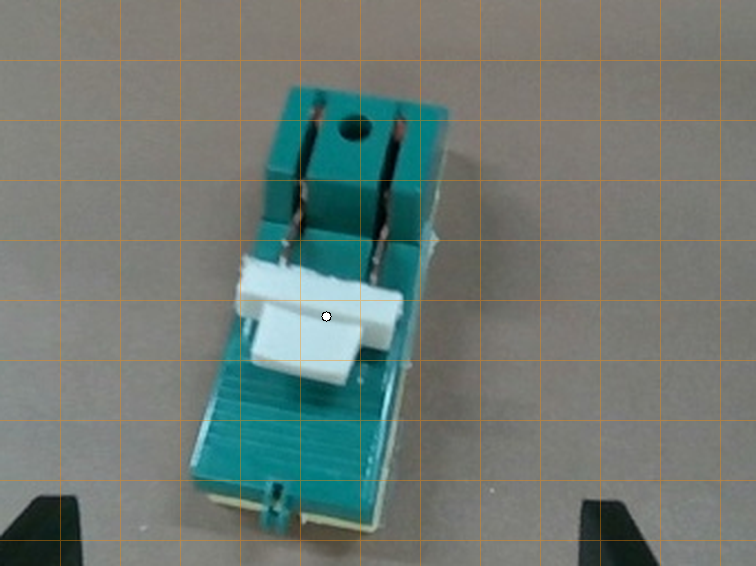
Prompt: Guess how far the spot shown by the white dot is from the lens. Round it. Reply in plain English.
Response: Close to 20 centimetres.

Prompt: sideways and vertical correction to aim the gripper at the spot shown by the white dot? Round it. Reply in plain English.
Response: 0 centimetres left and 4 centimetres up to line up with the spot shown by the white dot.

